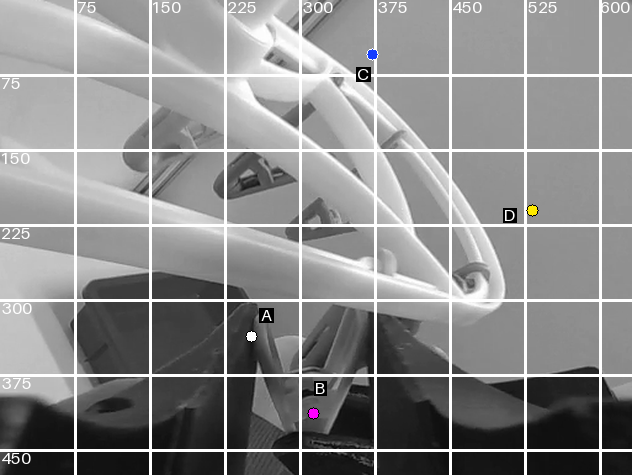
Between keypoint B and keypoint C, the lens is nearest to keypoint B.
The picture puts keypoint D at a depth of 663 mm.
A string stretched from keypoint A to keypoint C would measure 689 mm.
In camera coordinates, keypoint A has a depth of 125 mm.
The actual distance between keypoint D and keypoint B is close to 613 mm.
